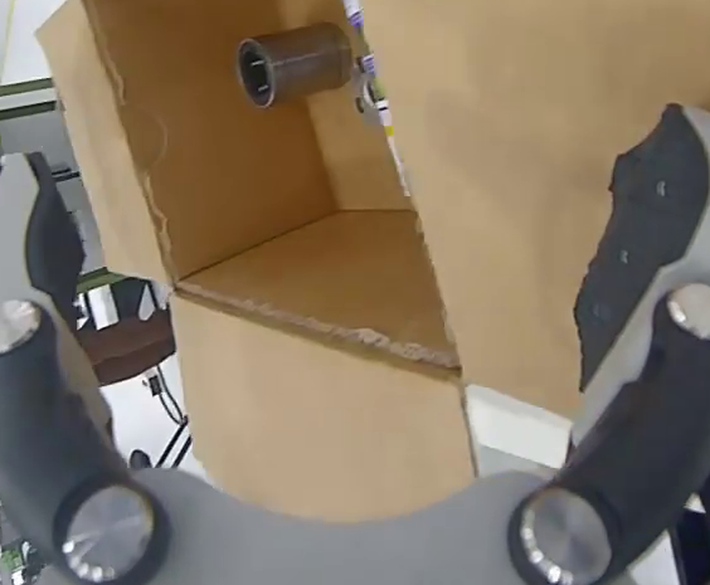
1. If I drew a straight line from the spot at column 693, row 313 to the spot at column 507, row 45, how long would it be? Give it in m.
0.089 m.
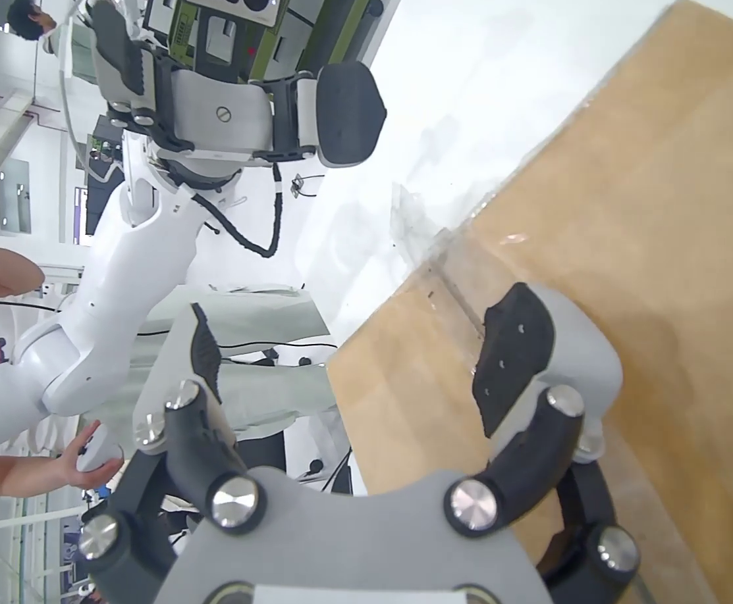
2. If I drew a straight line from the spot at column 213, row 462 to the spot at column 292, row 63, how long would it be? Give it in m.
1.875 m.
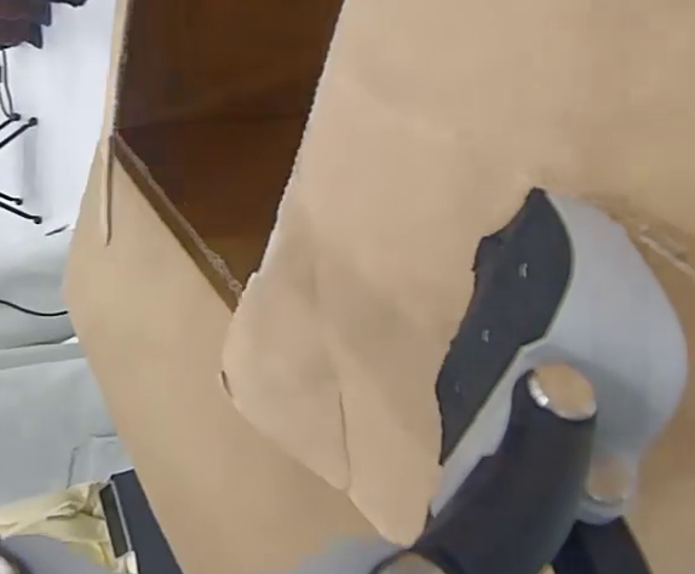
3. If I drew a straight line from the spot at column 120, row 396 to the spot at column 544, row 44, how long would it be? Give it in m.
0.272 m.
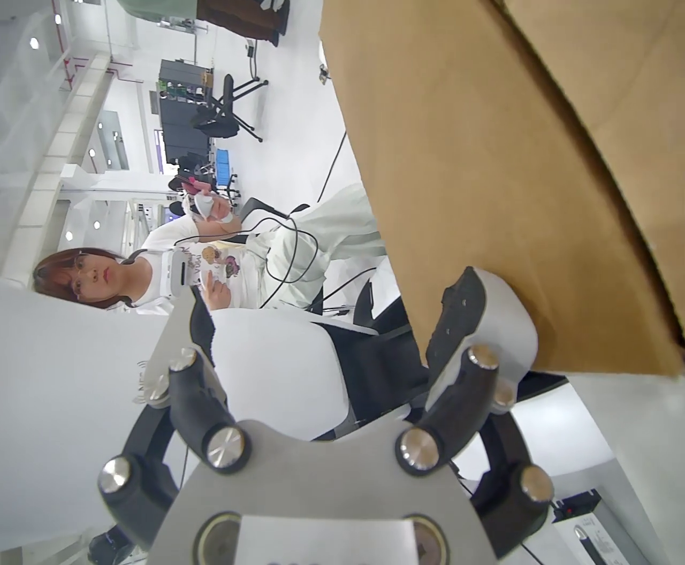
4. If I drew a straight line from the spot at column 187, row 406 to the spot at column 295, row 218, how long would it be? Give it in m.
0.683 m.
